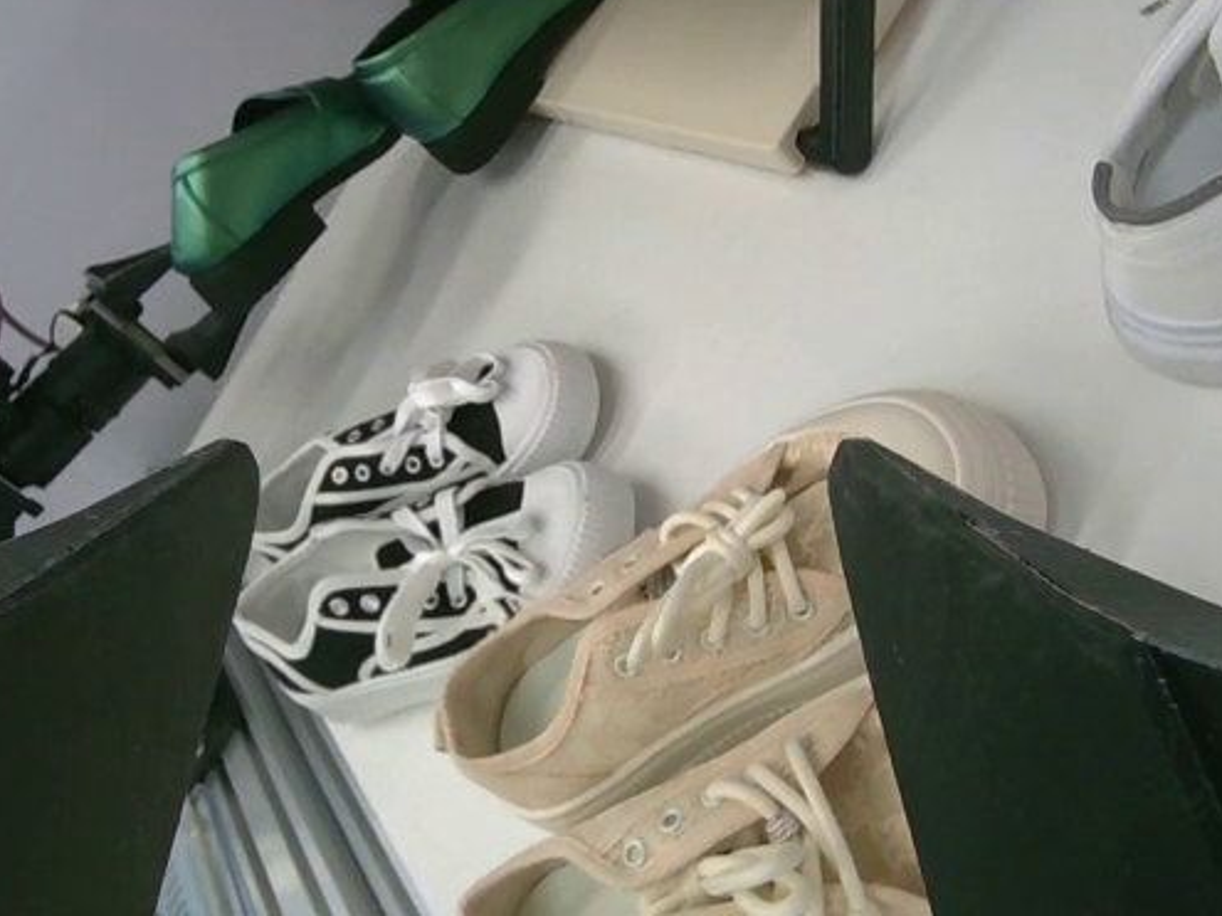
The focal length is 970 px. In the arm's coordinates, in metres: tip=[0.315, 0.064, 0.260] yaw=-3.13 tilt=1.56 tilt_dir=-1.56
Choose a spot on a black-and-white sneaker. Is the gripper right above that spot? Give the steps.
Black-and-white sneaker: at (485, 416)
Where the gripper would land: (1085, 784)
Offset right in the picture ~ -0.226 m
Offset up in the picture ~ 0.218 m
Picture right, in the arm's axes = (cos(yaw), sin(yaw)) = (cos(-3.13), sin(-3.13)) = (-1.000, -0.012)
Picture up, in the arm's axes = (-sin(yaw), cos(yaw)) = (0.012, -1.000)
Move = offset right * picture right + offset up * picture up = -0.226 * (-1.000, -0.012) + 0.218 * (0.012, -1.000) = (0.229, -0.215) m
Goal = tip + move = (0.315, 0.064) + (0.229, -0.215) = (0.544, -0.151) m
Length of the move = sqrt(0.229**2 + (-0.215)**2) = 0.314 m
Lined up (within 0.02 m)? 0.314 >= 0.02, so no
